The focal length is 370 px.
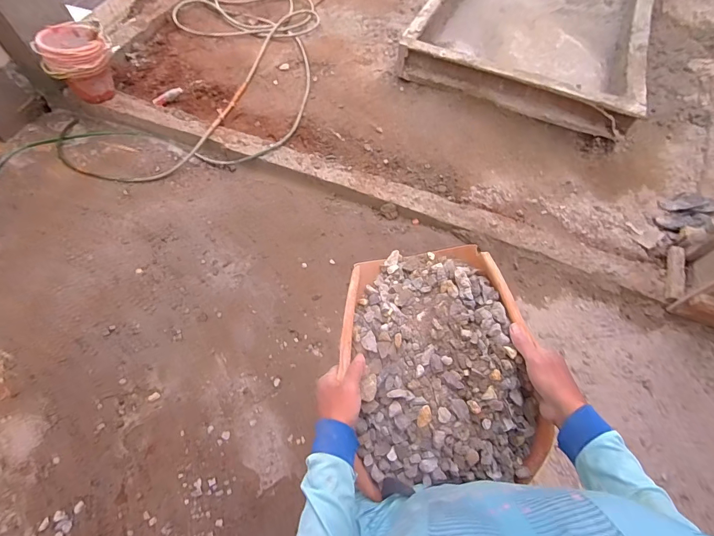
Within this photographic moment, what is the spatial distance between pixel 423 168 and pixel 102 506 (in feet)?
6.471

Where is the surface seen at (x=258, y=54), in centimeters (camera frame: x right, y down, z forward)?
(-64.0, -138.7, 243.7)

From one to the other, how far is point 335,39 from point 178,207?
1520mm

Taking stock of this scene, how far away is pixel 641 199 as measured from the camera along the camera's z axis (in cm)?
191.9

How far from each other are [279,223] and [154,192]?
0.688 meters

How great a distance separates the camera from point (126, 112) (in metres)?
2.179

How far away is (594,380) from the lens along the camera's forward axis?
148.9 cm

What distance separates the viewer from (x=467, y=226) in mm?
1812

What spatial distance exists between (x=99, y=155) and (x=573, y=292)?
255.9cm

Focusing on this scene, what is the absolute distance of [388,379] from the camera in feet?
1.915

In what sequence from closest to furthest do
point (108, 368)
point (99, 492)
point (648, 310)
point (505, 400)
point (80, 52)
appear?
point (505, 400), point (99, 492), point (108, 368), point (648, 310), point (80, 52)

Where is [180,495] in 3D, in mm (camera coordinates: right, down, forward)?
(-613, 792, 1301)

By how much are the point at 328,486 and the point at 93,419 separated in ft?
4.545

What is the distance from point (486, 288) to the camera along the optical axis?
0.615 meters

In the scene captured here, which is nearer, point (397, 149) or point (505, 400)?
point (505, 400)

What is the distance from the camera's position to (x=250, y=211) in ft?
6.103

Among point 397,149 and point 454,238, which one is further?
point 397,149

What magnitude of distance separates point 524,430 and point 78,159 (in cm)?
249.4

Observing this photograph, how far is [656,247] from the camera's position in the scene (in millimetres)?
1759

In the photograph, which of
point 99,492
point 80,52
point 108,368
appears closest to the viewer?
point 99,492

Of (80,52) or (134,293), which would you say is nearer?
(134,293)

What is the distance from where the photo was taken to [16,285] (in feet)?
5.509

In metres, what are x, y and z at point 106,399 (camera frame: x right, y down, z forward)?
(-0.964, 0.508, 1.441)
